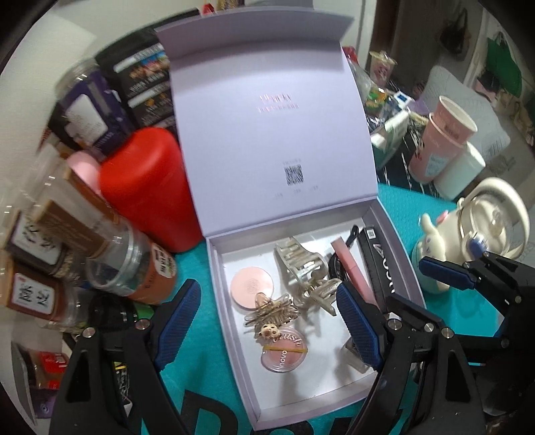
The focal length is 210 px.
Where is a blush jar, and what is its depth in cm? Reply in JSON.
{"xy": [284, 354], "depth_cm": 20.1}
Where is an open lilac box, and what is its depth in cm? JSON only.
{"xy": [217, 284], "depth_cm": 21.0}
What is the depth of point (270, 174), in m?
0.214
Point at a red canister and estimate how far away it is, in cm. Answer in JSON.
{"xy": [144, 187], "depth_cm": 16.3}
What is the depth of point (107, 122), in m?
0.143
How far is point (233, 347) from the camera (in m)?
0.186
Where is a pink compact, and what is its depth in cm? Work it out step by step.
Location: (252, 284)
Endpoints: (233, 300), (268, 273)
Apparent size = sqrt((268 - 233)**2 + (300 - 273)**2) = 44 px
True size ~ 5.2 cm
Depth = focal length * true size / apparent size = 210 * 5.2 / 44 = 24.8 cm
